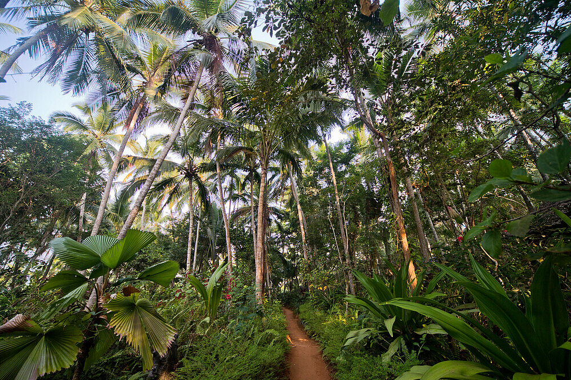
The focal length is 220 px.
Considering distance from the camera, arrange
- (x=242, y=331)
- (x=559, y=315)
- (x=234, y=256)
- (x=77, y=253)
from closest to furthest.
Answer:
1. (x=559, y=315)
2. (x=77, y=253)
3. (x=242, y=331)
4. (x=234, y=256)

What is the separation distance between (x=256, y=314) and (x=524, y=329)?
3820 millimetres

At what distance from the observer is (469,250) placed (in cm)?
266

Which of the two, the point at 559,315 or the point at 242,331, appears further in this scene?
the point at 242,331

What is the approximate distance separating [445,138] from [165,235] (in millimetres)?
14448

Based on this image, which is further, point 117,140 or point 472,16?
point 117,140

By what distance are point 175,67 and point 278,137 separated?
459 centimetres

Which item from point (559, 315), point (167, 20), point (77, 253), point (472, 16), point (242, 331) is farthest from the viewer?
point (167, 20)

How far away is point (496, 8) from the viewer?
2359mm

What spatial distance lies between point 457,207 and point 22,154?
12.1m

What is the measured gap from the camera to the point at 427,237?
8893mm

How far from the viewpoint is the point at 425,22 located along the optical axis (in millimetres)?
10058

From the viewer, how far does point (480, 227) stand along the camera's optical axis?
708mm

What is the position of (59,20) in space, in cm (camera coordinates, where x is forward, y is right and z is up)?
(758, -719, 541)

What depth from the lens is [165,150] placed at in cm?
679

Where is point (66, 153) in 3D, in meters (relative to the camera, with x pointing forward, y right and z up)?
(8.51, -7.96, 1.31)

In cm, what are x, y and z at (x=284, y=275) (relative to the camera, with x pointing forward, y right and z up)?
(1653, 0, -646)

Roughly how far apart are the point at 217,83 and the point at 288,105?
413 centimetres

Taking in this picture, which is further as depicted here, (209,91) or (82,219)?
(82,219)

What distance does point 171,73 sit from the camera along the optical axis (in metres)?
8.13

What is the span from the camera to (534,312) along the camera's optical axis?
116 cm

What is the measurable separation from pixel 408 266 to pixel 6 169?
11.3m

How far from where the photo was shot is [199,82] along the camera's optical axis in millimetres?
8011
